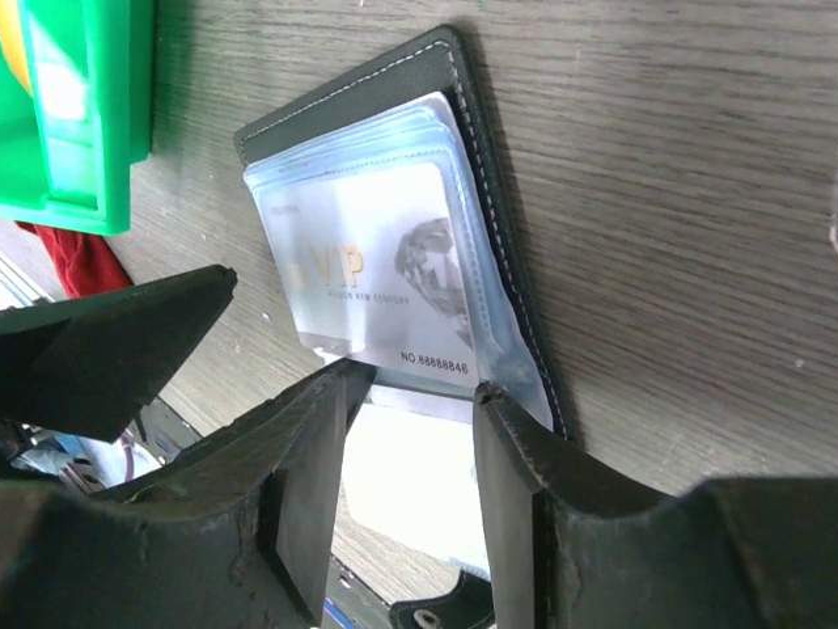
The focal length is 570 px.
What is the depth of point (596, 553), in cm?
5.2
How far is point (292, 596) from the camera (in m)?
0.091
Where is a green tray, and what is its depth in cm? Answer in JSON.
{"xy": [22, 157], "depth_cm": 22.6}
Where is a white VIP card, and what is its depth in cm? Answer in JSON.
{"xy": [358, 228], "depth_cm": 15.2}
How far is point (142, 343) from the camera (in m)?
0.198
